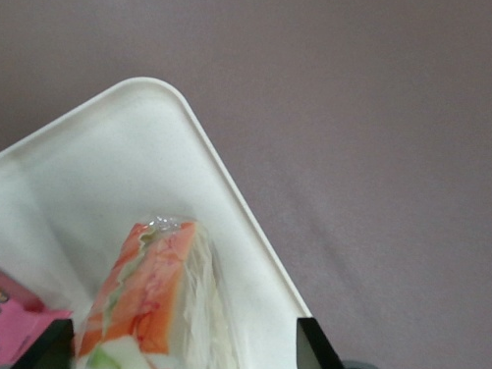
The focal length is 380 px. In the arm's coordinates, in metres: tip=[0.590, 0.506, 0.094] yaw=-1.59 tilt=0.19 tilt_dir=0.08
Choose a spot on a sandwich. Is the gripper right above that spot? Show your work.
Sandwich: pixel (160, 320)
Spot straight below the gripper: (188, 321)
Offset right in the image ≈ -0.009 m
Offset up in the image ≈ 0.005 m
Image right, in the arm's axes = (cos(yaw), sin(yaw)) = (cos(-1.59), sin(-1.59)) = (-0.019, -1.000)
Image up, in the arm's axes = (-sin(yaw), cos(yaw)) = (1.000, -0.019)
Move = offset right × image right + offset up × image up = -0.009 × (-0.019, -1.000) + 0.005 × (1.000, -0.019) = (0.005, 0.009) m
Goal = tip + move = (0.590, 0.506) + (0.005, 0.009) = (0.595, 0.515) m
Length of the move = √(0.005² + 0.009²) = 0.010 m
Lined up (within 0.02 m)? 0.010 < 0.02, so yes
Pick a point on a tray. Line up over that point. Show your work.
Tray: pixel (218, 192)
Spot straight below the gripper: (188, 321)
Offset right in the image ≈ 0.012 m
Offset up in the image ≈ 0.059 m
Image right, in the arm's axes = (cos(yaw), sin(yaw)) = (cos(-1.59), sin(-1.59)) = (-0.019, -1.000)
Image up, in the arm's axes = (-sin(yaw), cos(yaw)) = (1.000, -0.019)
Move = offset right × image right + offset up × image up = 0.012 × (-0.019, -1.000) + 0.059 × (1.000, -0.019) = (0.059, -0.013) m
Goal = tip + move = (0.590, 0.506) + (0.059, -0.013) = (0.649, 0.493) m
Length of the move = √(0.059² + (-0.013)²) = 0.060 m
Lined up before the move (within 0.02 m)? 0.060 ≥ 0.02, so no
